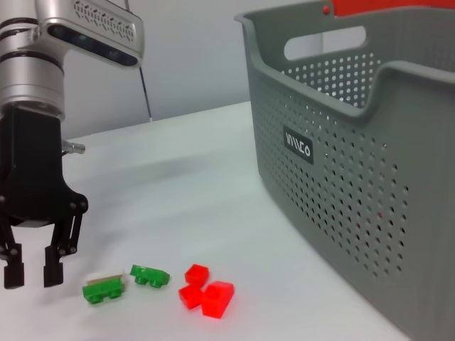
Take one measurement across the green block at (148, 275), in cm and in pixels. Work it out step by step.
Real span ~ 3.5 cm
Endpoints: (130, 272), (168, 280)
Span in pixels = sqrt((168 - 130)**2 + (280 - 272)**2) = 39 px
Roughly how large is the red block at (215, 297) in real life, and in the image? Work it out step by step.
Real span ~ 3.0 cm
Endpoints: (207, 315), (224, 282)
Span in pixels = sqrt((224 - 207)**2 + (315 - 282)**2) = 37 px
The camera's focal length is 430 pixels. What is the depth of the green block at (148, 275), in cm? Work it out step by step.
Depth = focal length * real span / span in pixels = 430 * 3.5 / 39 = 38.6 cm
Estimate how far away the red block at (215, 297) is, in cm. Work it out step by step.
Depth = focal length * real span / span in pixels = 430 * 3.0 / 37 = 34.9 cm
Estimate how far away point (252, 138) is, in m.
0.647
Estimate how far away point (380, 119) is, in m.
0.252
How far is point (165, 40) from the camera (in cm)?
76.2
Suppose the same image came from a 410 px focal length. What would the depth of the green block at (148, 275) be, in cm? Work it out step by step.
Depth = focal length * real span / span in pixels = 410 * 3.5 / 39 = 36.8 cm
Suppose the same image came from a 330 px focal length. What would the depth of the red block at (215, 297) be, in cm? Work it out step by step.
Depth = focal length * real span / span in pixels = 330 * 3.0 / 37 = 26.8 cm
